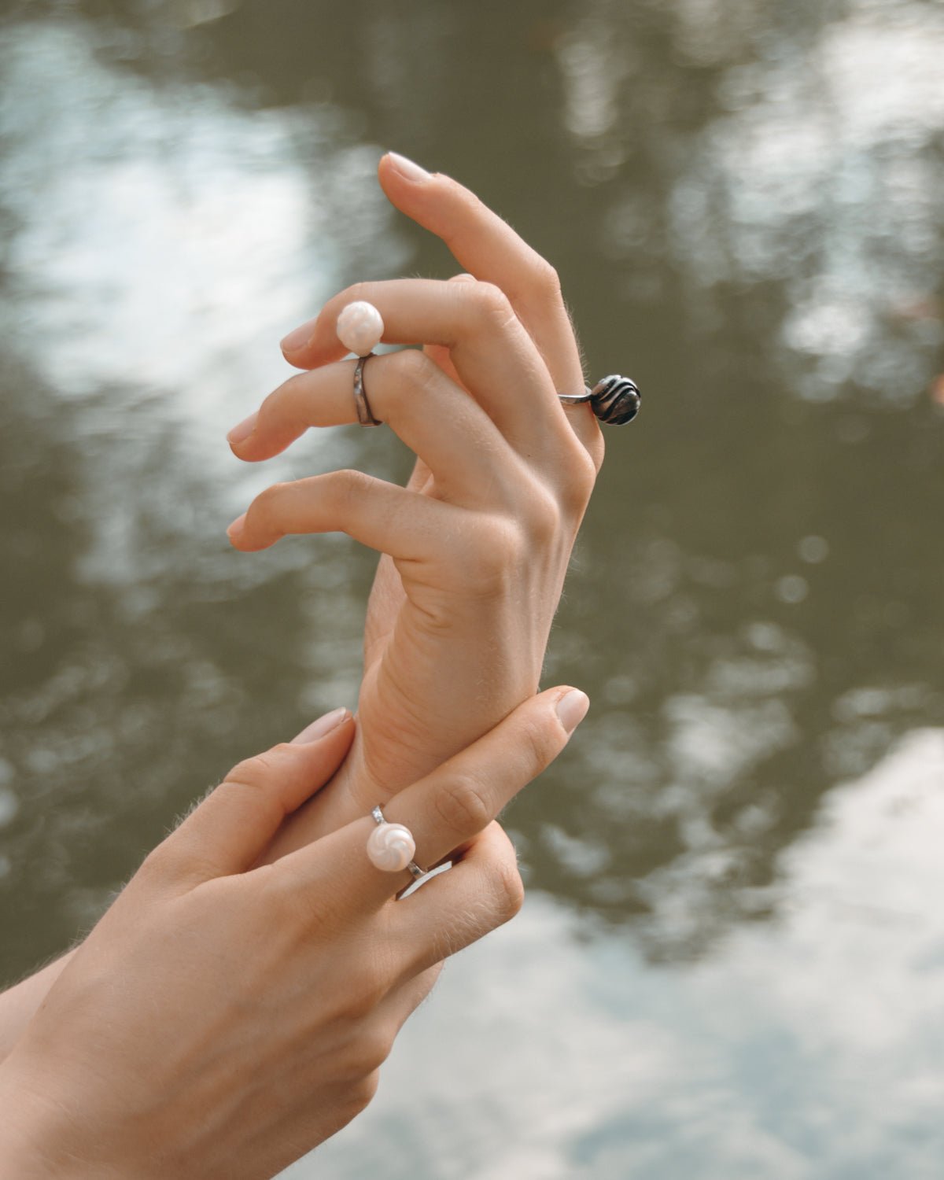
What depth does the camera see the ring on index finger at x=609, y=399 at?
Around 47.9 centimetres.

